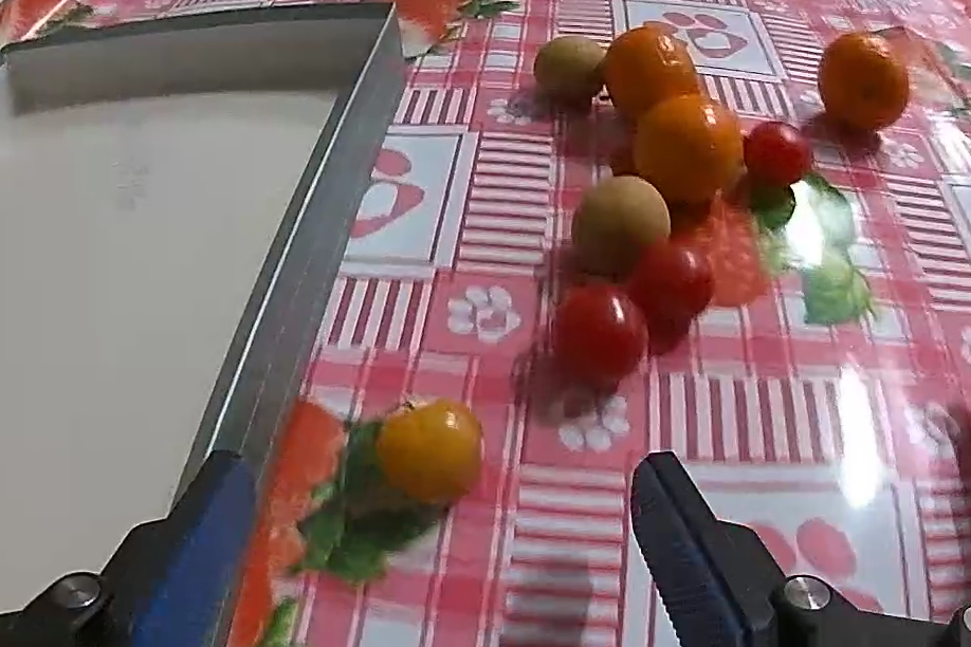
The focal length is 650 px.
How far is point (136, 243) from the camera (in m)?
0.200
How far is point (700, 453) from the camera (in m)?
0.143
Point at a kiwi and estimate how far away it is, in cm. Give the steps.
Position in the image: (619, 224)
Opposite edges: (575, 267), (653, 187)
Apparent size = sqrt((653 - 575)**2 + (267 - 187)**2) = 112 px
Actual size ~ 3.1 cm
Distance from the camera = focal length * actual size / apparent size = 650 * 3.1 / 112 = 18.0 cm
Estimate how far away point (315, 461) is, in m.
0.151
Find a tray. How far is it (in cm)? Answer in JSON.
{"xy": [329, 159], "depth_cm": 16.8}
